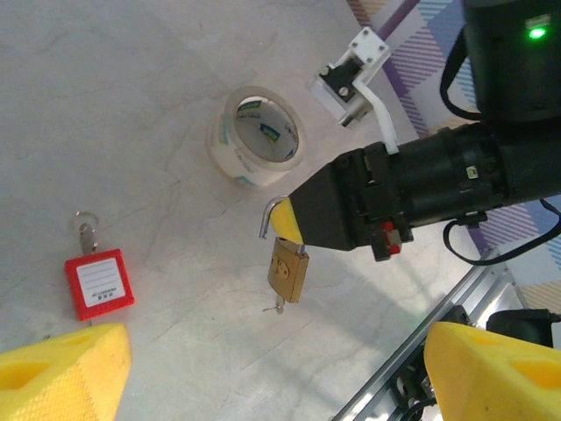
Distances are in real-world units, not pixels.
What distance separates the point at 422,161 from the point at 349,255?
24.5 cm

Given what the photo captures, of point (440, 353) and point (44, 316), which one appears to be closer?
point (440, 353)

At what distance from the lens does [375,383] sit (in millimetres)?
387

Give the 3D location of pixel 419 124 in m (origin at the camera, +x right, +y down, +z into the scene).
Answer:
(0.295, -0.180, 0.703)

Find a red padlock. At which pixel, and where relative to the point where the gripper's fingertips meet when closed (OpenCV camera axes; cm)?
(98, 283), offset (-13.1, 1.8, 15.9)

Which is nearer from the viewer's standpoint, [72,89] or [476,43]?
[476,43]

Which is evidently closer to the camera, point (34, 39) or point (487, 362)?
point (487, 362)

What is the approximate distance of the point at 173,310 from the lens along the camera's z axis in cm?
29.5

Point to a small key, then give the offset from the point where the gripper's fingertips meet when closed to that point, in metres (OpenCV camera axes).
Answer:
(279, 306), offset (0.003, 0.061, 0.256)

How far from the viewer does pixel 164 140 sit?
1.126ft

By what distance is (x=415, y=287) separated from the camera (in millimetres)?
485

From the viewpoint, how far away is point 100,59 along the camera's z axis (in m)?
0.335

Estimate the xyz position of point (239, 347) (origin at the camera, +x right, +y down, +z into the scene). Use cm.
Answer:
(-3.3, 12.5, 31.6)

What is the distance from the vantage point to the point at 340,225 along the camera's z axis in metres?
0.225

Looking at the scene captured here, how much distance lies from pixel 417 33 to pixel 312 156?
0.407 meters

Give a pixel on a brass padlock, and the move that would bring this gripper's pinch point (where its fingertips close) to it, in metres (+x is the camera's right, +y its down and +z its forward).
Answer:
[289, 270], offset (0.010, 0.011, 0.178)

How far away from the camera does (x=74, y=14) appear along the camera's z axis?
33.6cm

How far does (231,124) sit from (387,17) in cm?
54.1

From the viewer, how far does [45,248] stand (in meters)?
0.258

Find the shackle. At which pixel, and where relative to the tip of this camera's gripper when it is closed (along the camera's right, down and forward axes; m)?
[266, 217], offset (-0.008, -0.031, 0.191)

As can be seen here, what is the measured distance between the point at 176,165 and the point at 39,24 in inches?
6.87
